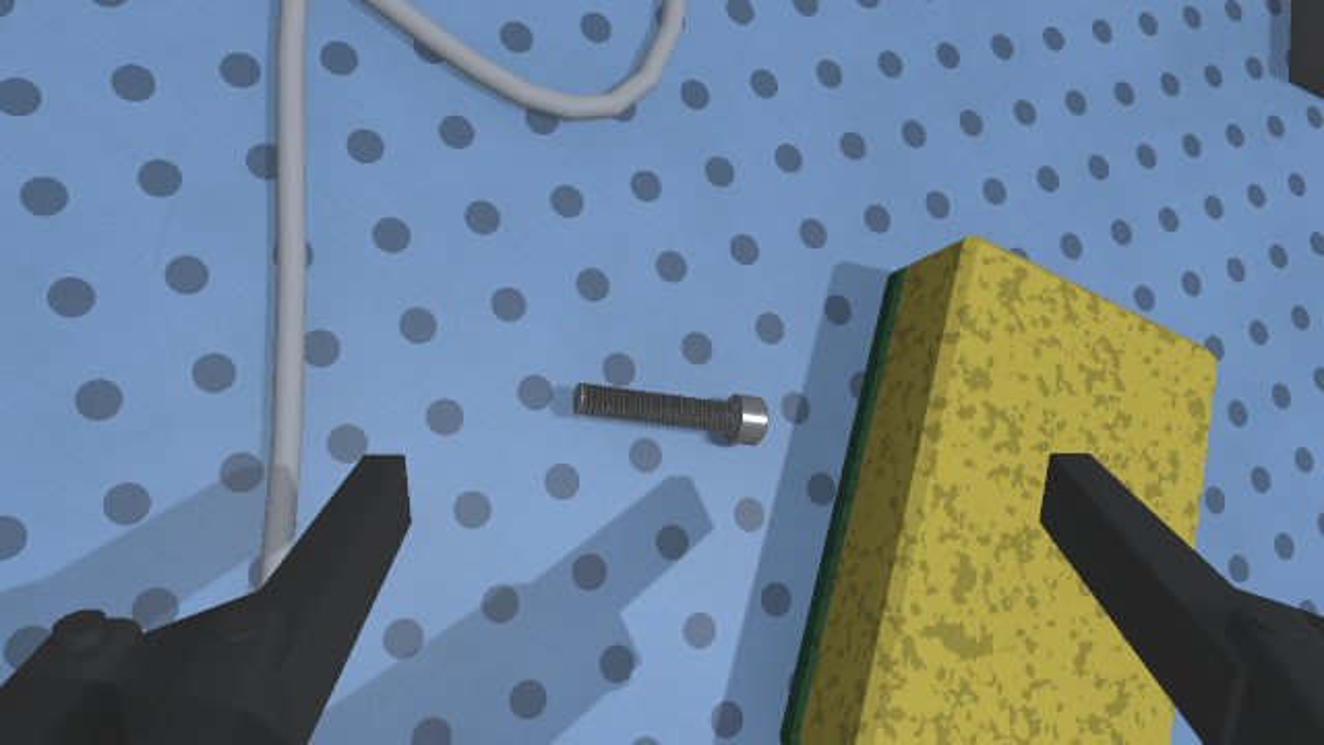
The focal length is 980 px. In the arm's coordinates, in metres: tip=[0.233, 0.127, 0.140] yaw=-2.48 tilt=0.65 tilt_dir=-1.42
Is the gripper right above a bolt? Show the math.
Bolt: pixel (677, 410)
Spot straight below the gripper: (622, 506)
Error right in the picture ≈ 0.008 m
Error up in the picture ≈ 0.017 m
Picture right, in the arm's axes = (cos(yaw), sin(yaw)) = (cos(-2.48), sin(-2.48)) = (-0.789, -0.614)
Picture up, in the arm's axes = (-sin(yaw), cos(yaw)) = (0.614, -0.789)
Move = error right × picture right + error up × picture up = 0.008 × (-0.789, -0.614) + 0.017 × (0.614, -0.789) = (0.004, -0.018) m
Target = tip + move = (0.233, 0.127) + (0.004, -0.018) = (0.237, 0.109) m
Distance to move = √(0.004² + (-0.018)²) = 0.018 m
Lined up (within 0.02 m)? 0.018 < 0.02, so yes
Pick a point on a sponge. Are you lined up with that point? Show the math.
Sponge: pixel (958, 512)
Spot straight below the gripper: (622, 506)
Error right in the picture ≈ 0.052 m
Error up in the picture ≈ -0.001 m
Picture right, in the arm's axes = (cos(yaw), sin(yaw)) = (cos(-2.48), sin(-2.48)) = (-0.789, -0.614)
Picture up, in the arm's axes = (-sin(yaw), cos(yaw)) = (0.614, -0.789)
Move = error right × picture right + error up × picture up = 0.052 × (-0.789, -0.614) + (-0.001) × (0.614, -0.789) = (-0.042, -0.031) m
Target = tip + move = (0.233, 0.127) + (-0.042, -0.031) = (0.191, 0.096) m
Distance to move = √((-0.042)² + (-0.031)²) = 0.052 m
Lined up (within 0.02 m)? 0.052 ≥ 0.02, so no
